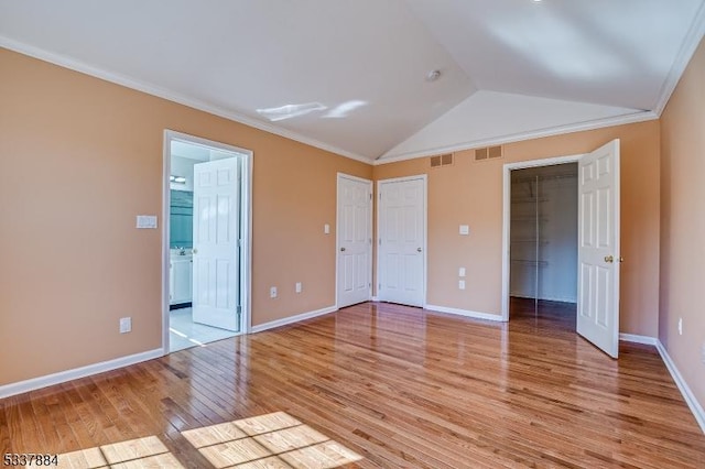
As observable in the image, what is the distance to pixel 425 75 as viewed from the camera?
3855 mm

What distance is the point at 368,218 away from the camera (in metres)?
5.78

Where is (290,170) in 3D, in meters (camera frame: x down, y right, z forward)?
(-0.85, -0.82, 4.41)

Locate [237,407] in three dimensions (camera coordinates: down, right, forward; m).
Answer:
(1.17, -0.77, 2.25)

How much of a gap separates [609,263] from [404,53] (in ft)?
9.41

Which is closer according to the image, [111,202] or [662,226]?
[111,202]

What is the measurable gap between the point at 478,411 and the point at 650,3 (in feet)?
8.98

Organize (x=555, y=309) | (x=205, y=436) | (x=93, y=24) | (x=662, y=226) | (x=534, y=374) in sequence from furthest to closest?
(x=555, y=309) > (x=662, y=226) > (x=534, y=374) > (x=93, y=24) > (x=205, y=436)

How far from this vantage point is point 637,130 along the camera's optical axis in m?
3.68

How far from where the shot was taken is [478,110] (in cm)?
468

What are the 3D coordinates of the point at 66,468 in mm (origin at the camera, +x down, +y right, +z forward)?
(1156, -1412, 1650)

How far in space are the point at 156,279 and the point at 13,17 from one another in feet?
6.89

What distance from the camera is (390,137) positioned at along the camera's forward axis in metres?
5.21

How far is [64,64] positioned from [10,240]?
1380mm

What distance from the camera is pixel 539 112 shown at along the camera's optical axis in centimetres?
424

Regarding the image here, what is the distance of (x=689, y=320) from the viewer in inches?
95.2

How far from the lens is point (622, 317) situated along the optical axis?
375 cm

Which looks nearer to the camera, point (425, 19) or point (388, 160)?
point (425, 19)

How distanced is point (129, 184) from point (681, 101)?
4.65m

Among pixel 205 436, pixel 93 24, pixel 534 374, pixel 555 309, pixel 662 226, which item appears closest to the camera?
pixel 205 436

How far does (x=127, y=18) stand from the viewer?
2352 mm

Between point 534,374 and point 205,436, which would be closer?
point 205,436

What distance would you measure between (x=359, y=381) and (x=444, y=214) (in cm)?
311
